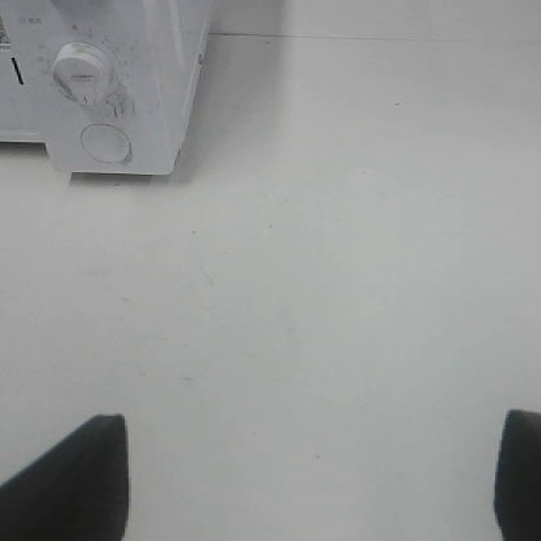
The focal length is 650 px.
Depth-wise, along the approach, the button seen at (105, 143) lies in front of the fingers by 40.2 centimeters.
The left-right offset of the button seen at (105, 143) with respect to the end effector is 14.7 centimeters left.
